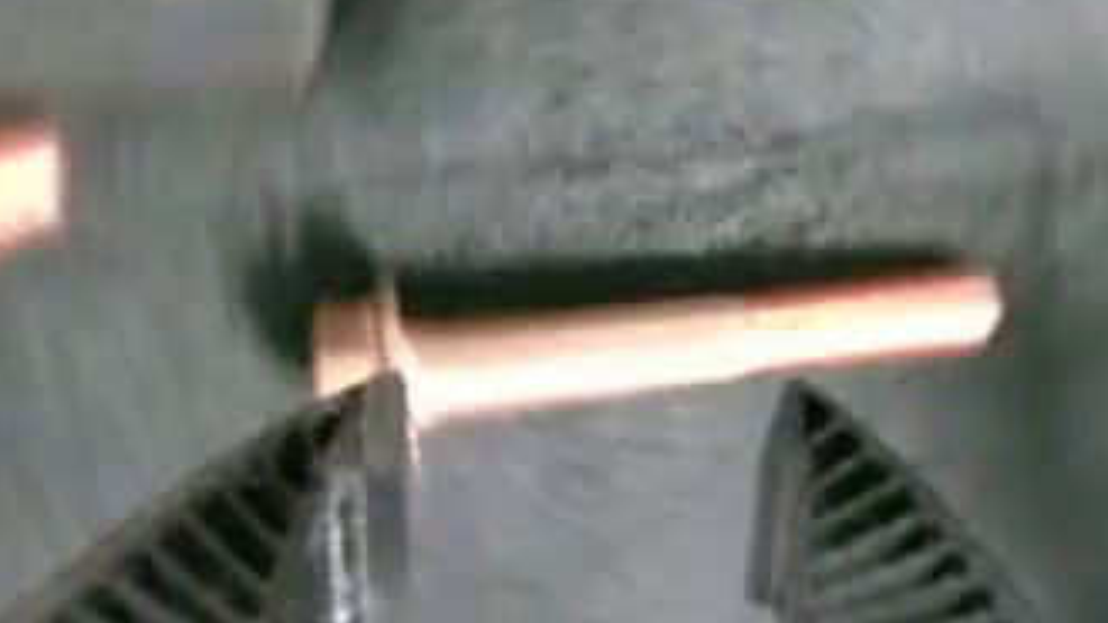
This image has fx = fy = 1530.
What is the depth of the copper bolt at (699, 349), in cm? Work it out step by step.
Real size: about 7.1 cm
Edges: (314, 361), (980, 341)
Size in pixels = sqrt((980 - 314)^2 + (361 - 341)^2) = 666 px
Distance = focal length * real size / size in pixels = 1530 * 7.1 / 666 = 16.3 cm
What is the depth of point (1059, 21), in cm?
15.0
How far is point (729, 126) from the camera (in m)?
0.155
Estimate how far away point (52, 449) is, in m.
0.169
